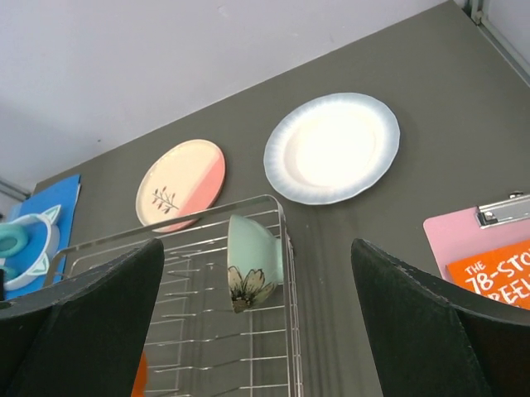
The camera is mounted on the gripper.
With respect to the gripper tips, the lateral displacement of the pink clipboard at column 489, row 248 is 26.3 centimeters to the right.
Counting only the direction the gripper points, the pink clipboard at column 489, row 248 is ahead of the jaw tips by 11.5 centimeters.
